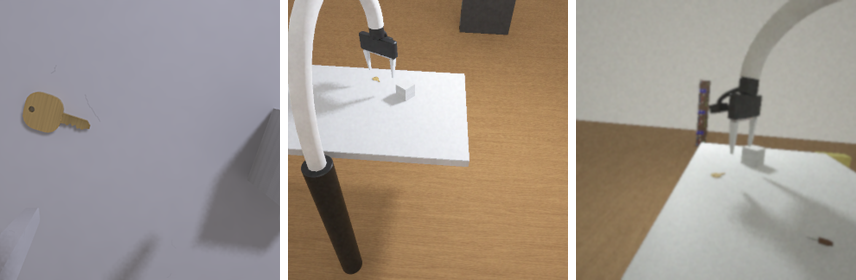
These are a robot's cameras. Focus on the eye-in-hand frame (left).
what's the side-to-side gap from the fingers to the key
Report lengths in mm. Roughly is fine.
About 62 millimetres to the left, I think.
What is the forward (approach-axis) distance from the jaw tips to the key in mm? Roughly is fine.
Approximately 61 millimetres.
